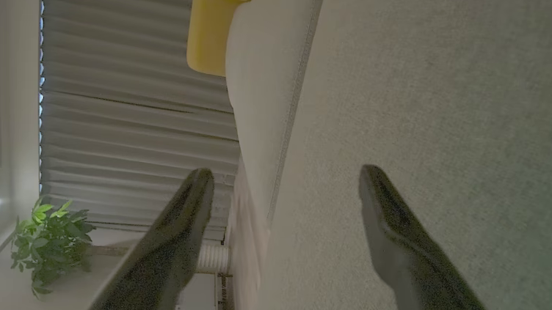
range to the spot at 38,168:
12.4 ft
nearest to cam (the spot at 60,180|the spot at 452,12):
the spot at 452,12
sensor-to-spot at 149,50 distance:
11.9 ft
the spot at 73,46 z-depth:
11.5 ft
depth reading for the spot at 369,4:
0.9 ft
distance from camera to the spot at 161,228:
0.3 ft
